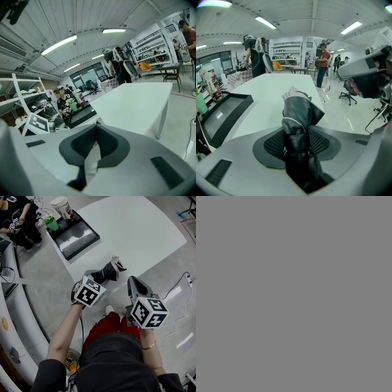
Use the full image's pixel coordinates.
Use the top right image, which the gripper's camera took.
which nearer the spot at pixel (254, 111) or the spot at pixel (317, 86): The spot at pixel (254, 111)
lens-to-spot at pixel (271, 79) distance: 19.3 inches
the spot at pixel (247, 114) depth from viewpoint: 6.7 inches
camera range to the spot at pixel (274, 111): 7.5 inches
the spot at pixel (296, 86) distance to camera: 14.4 inches
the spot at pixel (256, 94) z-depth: 11.1 inches
